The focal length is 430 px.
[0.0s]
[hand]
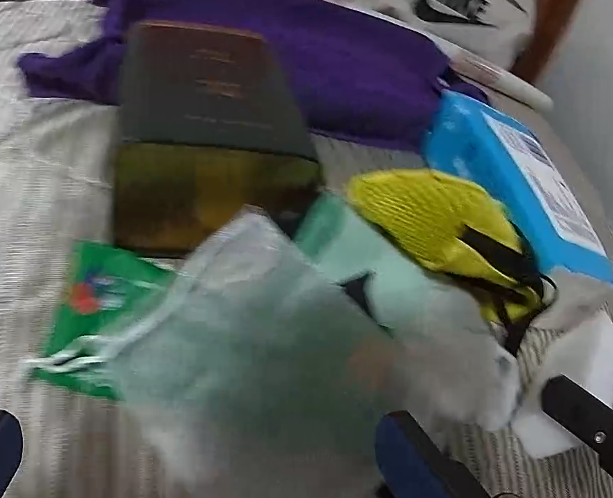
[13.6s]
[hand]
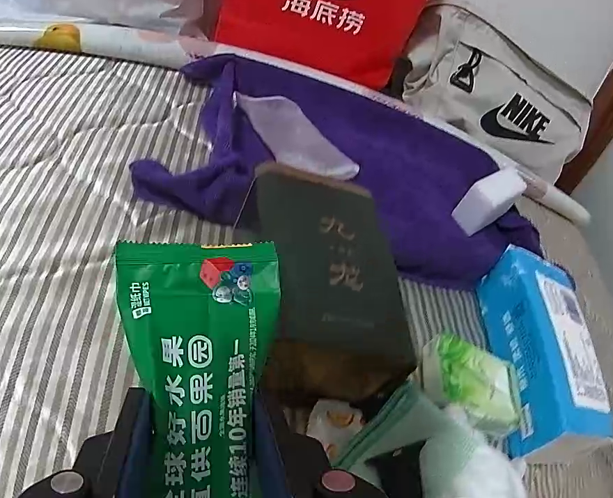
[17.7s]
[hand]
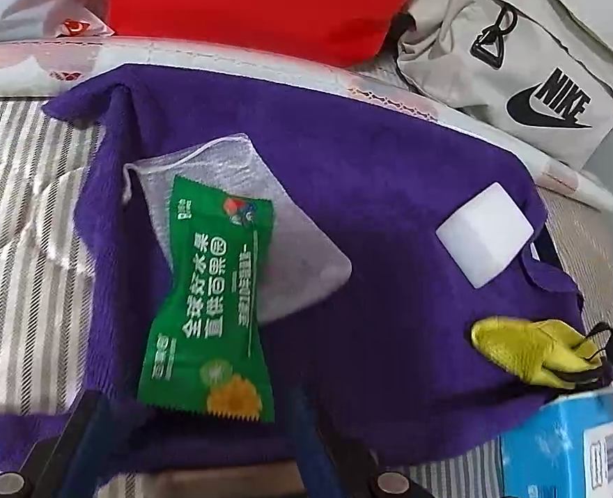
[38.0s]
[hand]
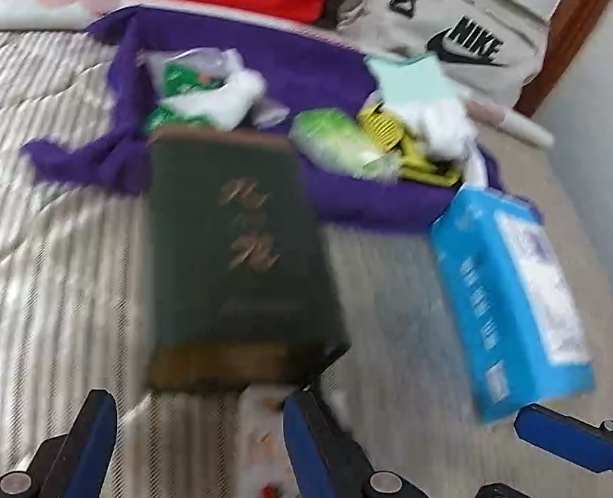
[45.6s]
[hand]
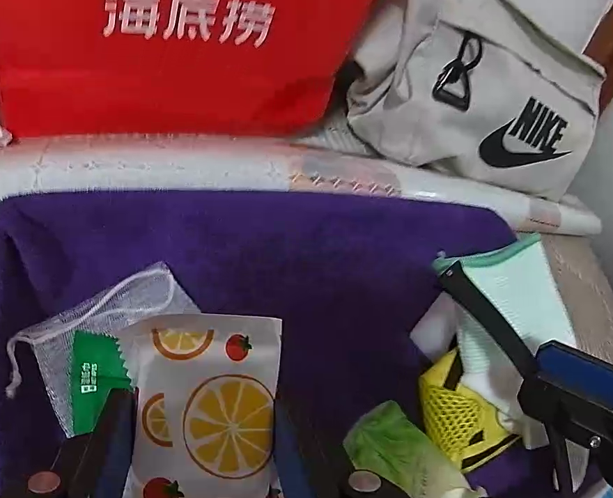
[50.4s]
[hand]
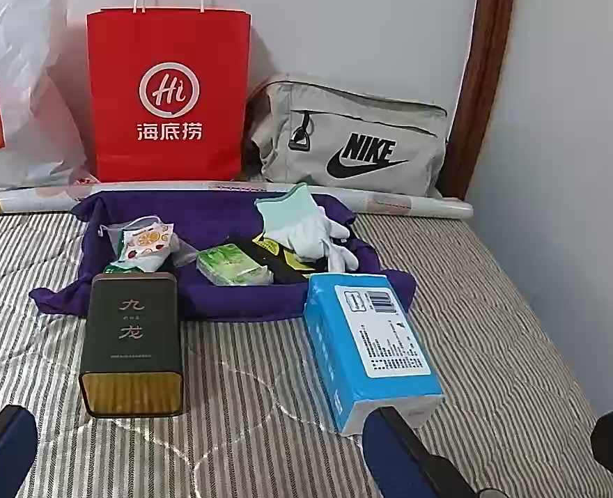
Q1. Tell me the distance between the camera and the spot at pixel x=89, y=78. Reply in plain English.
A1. About 56.5cm.

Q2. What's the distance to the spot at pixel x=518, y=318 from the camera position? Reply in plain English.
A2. It's 56.9cm away.

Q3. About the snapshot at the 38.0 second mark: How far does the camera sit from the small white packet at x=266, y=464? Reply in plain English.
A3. It's roughly 18.3cm from the lens.

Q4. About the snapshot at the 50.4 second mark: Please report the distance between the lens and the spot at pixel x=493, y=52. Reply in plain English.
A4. I'd say 76.4cm.

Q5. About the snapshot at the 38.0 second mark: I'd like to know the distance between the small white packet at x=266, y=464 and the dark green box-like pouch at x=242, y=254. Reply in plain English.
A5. Somewhere around 10.0cm.

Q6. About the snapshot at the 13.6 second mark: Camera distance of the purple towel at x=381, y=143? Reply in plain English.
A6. Roughly 45.5cm.

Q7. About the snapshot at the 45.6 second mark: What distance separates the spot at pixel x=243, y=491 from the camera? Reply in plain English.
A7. Estimated at 10.3cm.

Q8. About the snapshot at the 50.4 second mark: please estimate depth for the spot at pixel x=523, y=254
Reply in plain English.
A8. Depth: 77.2cm.

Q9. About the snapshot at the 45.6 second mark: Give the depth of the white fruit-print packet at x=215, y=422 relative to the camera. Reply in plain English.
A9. Approximately 10.6cm.

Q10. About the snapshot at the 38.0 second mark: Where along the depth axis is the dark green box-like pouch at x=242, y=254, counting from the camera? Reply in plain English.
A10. About 17.0cm from the camera.

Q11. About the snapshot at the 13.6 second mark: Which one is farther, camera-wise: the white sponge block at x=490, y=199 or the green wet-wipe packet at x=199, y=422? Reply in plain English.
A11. The white sponge block is farther.

